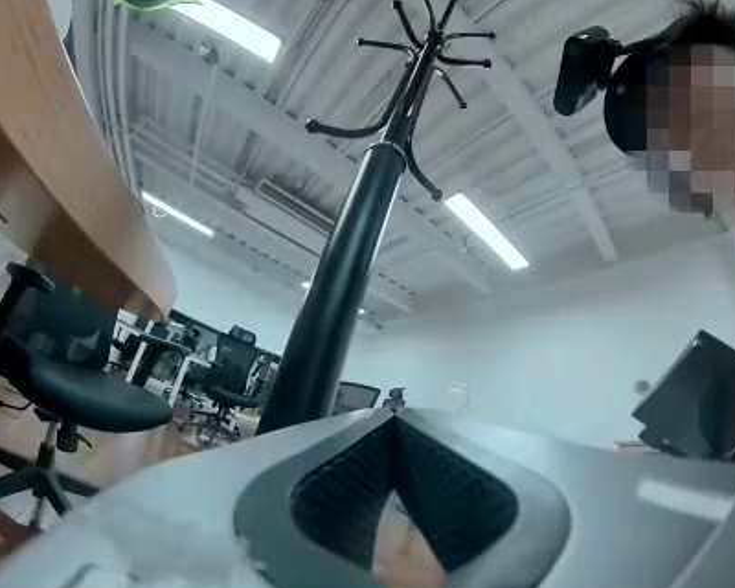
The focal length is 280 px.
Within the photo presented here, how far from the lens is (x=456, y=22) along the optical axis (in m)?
1.190

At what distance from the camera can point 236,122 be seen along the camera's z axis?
258.6cm

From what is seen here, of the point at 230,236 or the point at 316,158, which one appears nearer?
the point at 316,158

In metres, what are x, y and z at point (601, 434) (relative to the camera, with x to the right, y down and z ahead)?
(2.291, 1.468, 2.071)

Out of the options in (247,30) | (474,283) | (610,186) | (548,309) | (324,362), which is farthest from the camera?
(474,283)

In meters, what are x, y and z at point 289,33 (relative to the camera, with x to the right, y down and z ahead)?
(-0.677, -2.063, 1.656)

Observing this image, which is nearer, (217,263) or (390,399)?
(390,399)

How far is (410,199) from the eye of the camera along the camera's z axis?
3046 mm

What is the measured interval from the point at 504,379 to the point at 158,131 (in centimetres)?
544.9

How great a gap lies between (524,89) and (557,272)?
2383 millimetres

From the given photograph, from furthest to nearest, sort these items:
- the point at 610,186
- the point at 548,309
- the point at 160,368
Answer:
1. the point at 160,368
2. the point at 548,309
3. the point at 610,186

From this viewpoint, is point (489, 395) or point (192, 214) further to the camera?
point (192, 214)

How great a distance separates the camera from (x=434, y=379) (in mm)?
4107

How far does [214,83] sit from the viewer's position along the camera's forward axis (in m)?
2.004

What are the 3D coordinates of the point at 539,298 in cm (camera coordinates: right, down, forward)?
(219.0, 8.6, 316.3)

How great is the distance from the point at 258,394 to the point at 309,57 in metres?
3.486

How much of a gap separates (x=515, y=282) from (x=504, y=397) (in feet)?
5.180

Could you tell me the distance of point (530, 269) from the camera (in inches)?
134.15

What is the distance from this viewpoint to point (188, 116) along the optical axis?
2.612 meters

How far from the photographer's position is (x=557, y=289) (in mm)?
2991

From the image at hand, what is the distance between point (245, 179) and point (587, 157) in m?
3.941

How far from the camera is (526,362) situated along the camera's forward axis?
302.9 cm

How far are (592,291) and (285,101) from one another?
12.715 ft
